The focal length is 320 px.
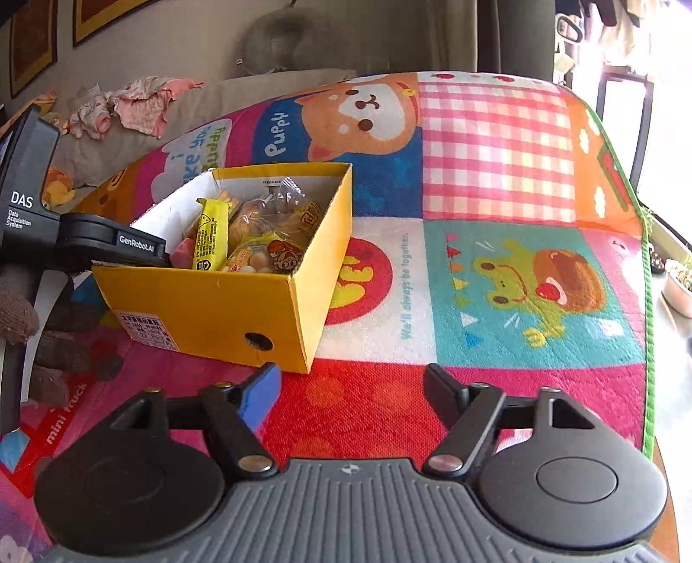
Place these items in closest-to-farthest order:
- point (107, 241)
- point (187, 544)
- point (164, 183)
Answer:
1. point (187, 544)
2. point (107, 241)
3. point (164, 183)

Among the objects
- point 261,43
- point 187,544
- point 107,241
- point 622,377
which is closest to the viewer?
point 187,544

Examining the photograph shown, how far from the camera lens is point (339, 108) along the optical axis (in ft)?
1.12

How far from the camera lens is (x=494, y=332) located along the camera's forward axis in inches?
9.21

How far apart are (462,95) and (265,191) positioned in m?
0.26

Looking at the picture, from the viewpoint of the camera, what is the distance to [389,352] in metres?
0.22

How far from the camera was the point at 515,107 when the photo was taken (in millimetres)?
307

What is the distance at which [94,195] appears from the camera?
15.97 inches

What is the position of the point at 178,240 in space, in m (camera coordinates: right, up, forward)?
(-0.161, 0.049, 0.268)

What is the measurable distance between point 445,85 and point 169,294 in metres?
0.37

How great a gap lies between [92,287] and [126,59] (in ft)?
4.61

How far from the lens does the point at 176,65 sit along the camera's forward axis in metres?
0.93

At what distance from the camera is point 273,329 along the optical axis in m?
0.18

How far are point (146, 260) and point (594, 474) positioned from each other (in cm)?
24.7

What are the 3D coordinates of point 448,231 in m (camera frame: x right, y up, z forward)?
(0.102, 0.067, 0.332)

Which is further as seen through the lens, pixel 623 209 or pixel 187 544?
pixel 623 209

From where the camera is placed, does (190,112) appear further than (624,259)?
Yes

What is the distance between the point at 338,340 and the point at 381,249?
124mm

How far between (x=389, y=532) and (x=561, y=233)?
37.5cm

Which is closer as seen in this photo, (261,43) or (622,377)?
(622,377)

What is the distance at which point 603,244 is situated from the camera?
0.30m

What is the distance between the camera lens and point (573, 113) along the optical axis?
0.29 m

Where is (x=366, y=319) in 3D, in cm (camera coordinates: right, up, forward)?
(1.1, -2.0, 25.1)
